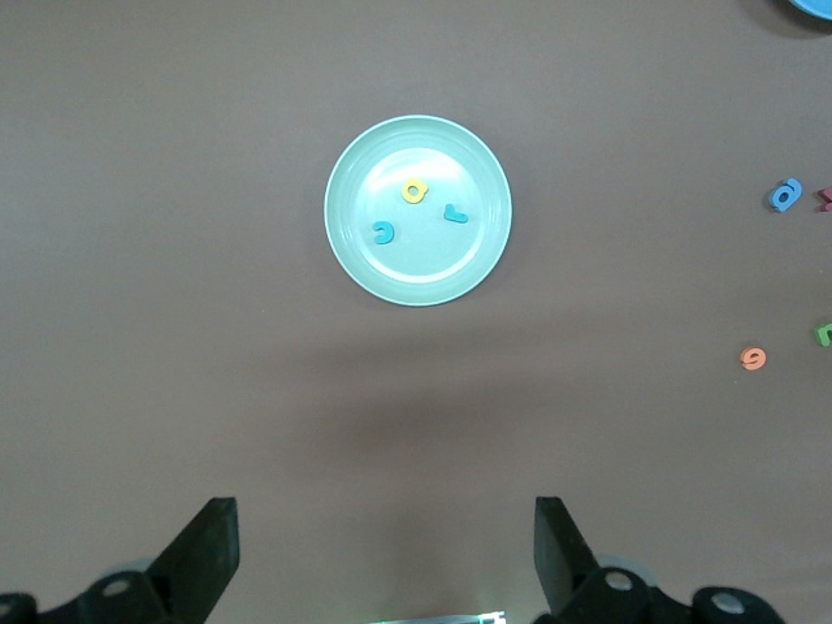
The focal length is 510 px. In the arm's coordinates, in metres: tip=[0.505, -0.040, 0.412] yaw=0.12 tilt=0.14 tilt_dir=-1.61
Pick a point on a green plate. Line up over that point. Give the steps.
Green plate: pixel (358, 254)
Going straight down, the gripper lands at: (418, 292)
Offset right in the picture ~ -0.065 m
Offset up in the picture ~ 0.042 m
Picture right, in the arm's axes = (cos(yaw), sin(yaw)) = (cos(0.12), sin(0.12)) = (0.993, 0.120)
Picture up, in the arm's axes = (-sin(yaw), cos(yaw)) = (-0.120, 0.993)
Move = offset right * picture right + offset up * picture up = -0.065 * (0.993, 0.120) + 0.042 * (-0.120, 0.993) = (-0.070, 0.034) m
Target = tip + move = (0.505, -0.040) + (-0.070, 0.034) = (0.435, -0.006) m
Distance to move = sqrt((-0.070)**2 + 0.034**2) = 0.078 m
Lined up before the move (within 0.02 m)? 0.078 >= 0.02, so no
